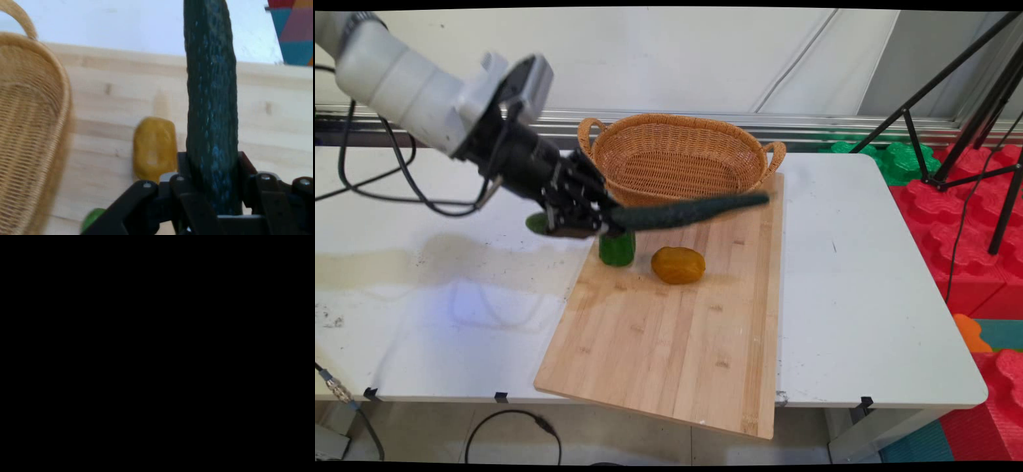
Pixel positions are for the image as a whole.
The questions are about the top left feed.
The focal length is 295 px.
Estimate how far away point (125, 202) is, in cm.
11.9
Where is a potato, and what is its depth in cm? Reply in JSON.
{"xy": [155, 148], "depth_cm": 36.3}
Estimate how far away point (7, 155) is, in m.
0.427
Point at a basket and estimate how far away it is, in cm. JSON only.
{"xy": [29, 127], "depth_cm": 44.5}
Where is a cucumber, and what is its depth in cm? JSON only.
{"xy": [211, 102], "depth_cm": 15.4}
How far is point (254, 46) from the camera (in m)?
0.495
